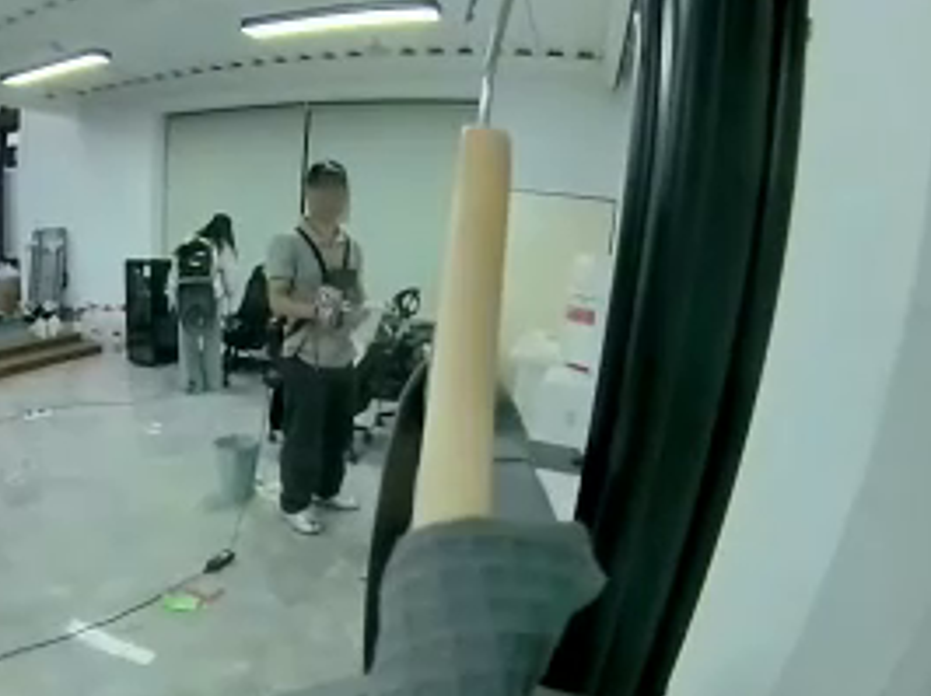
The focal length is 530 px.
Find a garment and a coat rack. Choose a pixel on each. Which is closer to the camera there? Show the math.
Garment: pixel (316, 393), depth ≈ 226.0 cm
Coat rack: pixel (659, 519), depth ≈ 14.3 cm
Comparison: 14.3 < 226.0
Answer: coat rack
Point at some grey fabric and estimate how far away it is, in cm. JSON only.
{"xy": [481, 599], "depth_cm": 7.7}
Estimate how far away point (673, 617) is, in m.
0.152
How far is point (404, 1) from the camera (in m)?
2.369
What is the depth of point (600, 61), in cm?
353.2
